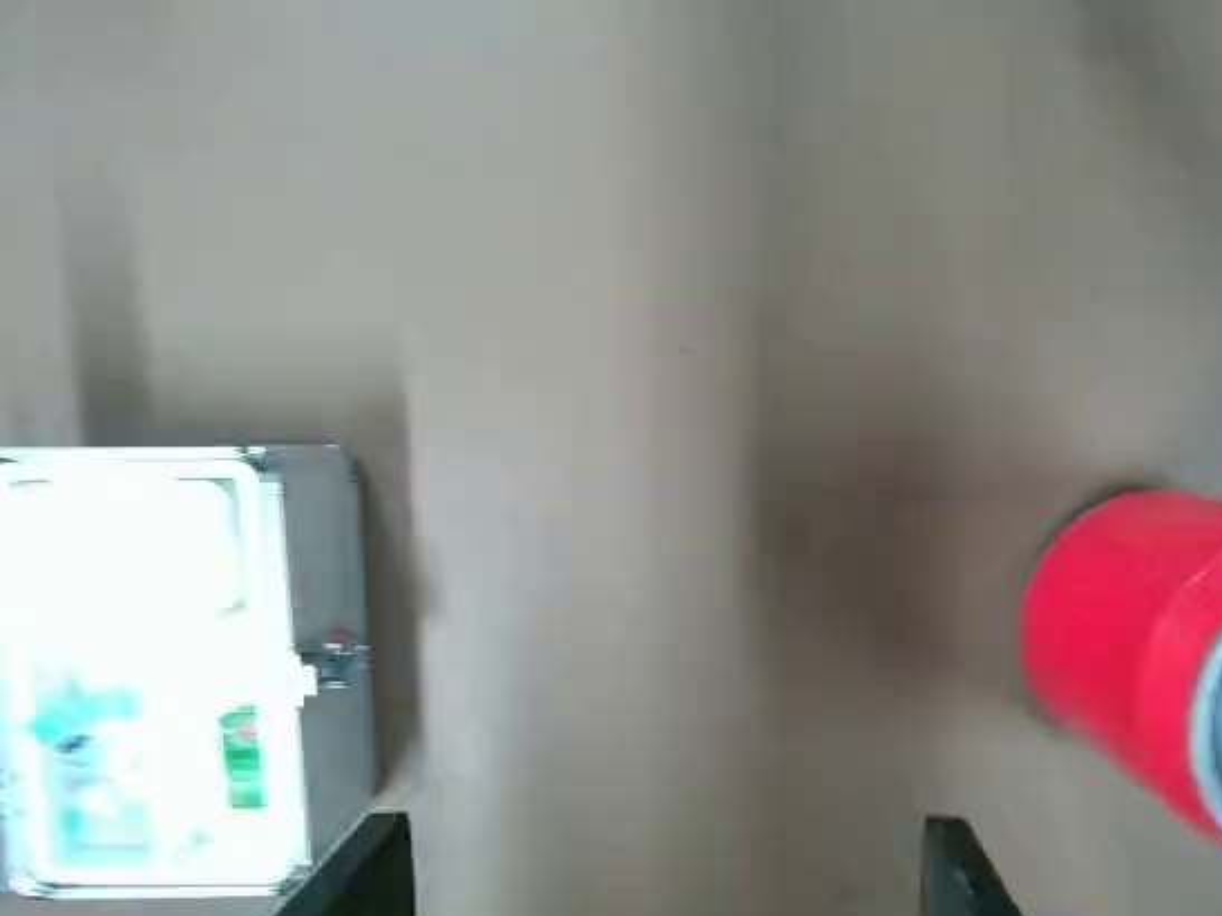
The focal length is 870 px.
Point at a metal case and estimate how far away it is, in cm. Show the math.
Location: (186, 691)
Opposite edges: (182, 449), (189, 894)
Size in pixels = sqrt((189 - 182)^2 + (894 - 449)^2) = 445 px
Physical size: about 25.5 cm
Depth = focal length * physical size / size in pixels = 870 * 25.5 / 445 = 49.9 cm
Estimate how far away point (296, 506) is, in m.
0.487
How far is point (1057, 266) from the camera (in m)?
0.567
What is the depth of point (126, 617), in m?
0.471
